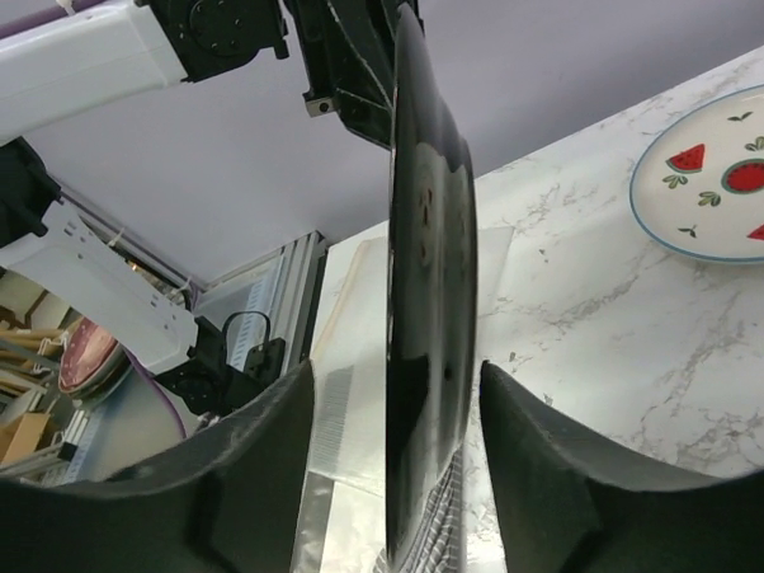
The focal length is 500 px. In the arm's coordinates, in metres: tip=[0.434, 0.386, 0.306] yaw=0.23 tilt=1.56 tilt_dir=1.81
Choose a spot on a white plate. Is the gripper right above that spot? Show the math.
White plate: pixel (720, 191)
Where the gripper would land: (609, 564)
Error right in the image: about 0.177 m
Error up in the image: about 0.284 m
Image right, in the arm's axes = (cos(yaw), sin(yaw)) = (cos(0.23), sin(0.23)) = (0.974, 0.228)
Image up, in the arm's axes = (-sin(yaw), cos(yaw)) = (-0.228, 0.974)
Move = error right * image right + error up * image up = 0.177 * (0.974, 0.228) + 0.284 * (-0.228, 0.974) = (0.108, 0.317) m
Goal = tip + move = (0.434, 0.386) + (0.108, 0.317) = (0.542, 0.703) m
Distance to move = sqrt(0.108^2 + 0.317^2) = 0.335 m
Lined up (within 0.02 m)? 0.335 >= 0.02, so no
